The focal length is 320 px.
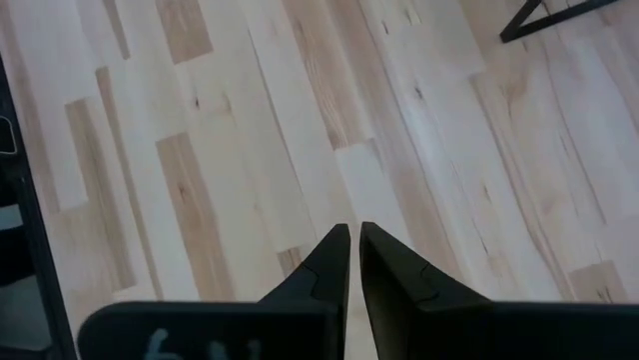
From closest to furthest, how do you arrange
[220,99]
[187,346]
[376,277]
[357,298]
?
[187,346], [376,277], [357,298], [220,99]

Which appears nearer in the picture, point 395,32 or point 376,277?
point 376,277

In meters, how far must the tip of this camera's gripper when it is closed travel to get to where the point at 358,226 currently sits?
0.220

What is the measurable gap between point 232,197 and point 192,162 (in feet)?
0.189

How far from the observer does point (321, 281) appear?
6.5 centimetres

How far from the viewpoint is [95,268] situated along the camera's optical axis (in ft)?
1.117

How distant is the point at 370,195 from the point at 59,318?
1.154 ft

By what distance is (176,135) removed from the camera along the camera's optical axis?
1.135ft

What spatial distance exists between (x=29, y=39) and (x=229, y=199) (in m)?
0.299

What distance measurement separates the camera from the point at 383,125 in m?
0.333

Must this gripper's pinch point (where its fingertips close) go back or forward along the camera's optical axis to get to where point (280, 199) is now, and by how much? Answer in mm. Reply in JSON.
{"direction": "forward", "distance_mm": 224}

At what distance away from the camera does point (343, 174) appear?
13.04 inches

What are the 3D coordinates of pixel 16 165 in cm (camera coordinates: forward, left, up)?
(35.3, 33.7, 1.9)

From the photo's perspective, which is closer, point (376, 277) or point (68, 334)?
point (376, 277)

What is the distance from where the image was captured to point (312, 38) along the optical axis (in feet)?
1.133

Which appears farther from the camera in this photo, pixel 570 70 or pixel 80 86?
pixel 80 86

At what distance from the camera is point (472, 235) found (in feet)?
1.045

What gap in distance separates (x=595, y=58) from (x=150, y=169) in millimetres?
474

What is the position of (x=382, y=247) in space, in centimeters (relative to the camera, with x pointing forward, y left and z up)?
(8.3, -1.5, -1.7)

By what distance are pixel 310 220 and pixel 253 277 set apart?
0.268ft

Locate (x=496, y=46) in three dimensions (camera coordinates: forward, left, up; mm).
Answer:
(332, -179, 141)

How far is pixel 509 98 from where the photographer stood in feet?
1.072

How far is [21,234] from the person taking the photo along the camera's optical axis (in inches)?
13.70

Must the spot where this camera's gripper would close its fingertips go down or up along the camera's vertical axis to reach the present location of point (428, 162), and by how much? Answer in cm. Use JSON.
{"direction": "up", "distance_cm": 3.9}

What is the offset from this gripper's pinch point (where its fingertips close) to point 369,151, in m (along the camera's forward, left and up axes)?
(0.222, -0.037, 0.050)

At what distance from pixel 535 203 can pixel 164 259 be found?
1.248 ft

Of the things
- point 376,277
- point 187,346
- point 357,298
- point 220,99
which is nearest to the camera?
point 187,346
